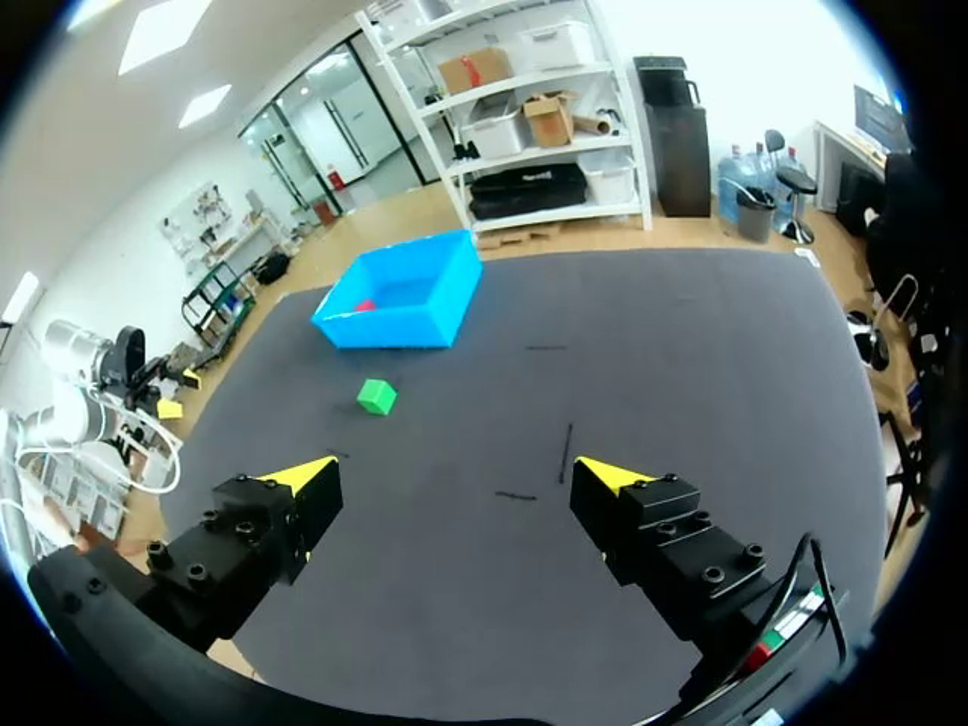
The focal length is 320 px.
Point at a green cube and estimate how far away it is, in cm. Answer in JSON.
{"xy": [377, 397], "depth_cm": 35.8}
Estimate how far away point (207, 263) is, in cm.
333.4
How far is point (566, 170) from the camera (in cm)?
166.9
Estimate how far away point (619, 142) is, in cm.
121.3
